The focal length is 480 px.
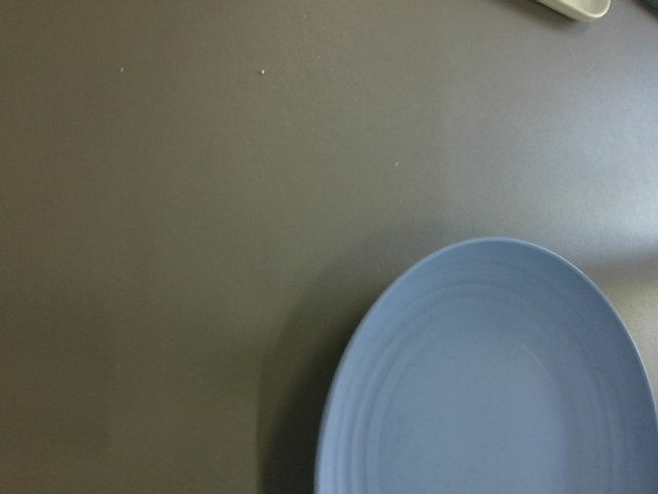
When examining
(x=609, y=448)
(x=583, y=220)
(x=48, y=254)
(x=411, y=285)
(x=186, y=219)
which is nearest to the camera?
(x=48, y=254)

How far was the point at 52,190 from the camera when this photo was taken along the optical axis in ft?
0.629

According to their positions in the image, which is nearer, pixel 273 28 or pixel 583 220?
pixel 273 28

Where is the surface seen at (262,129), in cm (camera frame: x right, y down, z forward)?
(-3.3, -6.0, 23.7)

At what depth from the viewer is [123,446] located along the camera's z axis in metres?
0.187

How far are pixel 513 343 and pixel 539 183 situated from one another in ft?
0.366

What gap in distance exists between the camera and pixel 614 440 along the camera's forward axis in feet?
0.938

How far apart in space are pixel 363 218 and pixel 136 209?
0.112m

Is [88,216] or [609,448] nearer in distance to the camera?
[88,216]

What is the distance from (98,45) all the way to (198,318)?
128 millimetres

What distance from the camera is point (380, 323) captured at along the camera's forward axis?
229mm

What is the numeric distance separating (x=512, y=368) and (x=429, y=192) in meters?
0.112

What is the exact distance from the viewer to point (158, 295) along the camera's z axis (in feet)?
0.664

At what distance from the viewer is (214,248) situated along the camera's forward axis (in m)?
0.216

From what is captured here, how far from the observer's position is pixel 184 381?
0.201 meters

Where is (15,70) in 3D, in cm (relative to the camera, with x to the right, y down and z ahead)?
(-12.8, -7.3, 19.3)

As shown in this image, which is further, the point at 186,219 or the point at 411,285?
the point at 411,285

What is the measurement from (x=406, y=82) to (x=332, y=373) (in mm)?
172

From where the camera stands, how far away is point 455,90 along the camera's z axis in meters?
0.300

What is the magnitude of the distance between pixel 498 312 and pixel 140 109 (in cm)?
21.4

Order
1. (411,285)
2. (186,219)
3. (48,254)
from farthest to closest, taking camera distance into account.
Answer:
(411,285) > (186,219) > (48,254)

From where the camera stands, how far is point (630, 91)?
386mm

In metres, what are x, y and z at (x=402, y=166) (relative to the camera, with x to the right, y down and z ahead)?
(0.041, -0.047, 0.271)
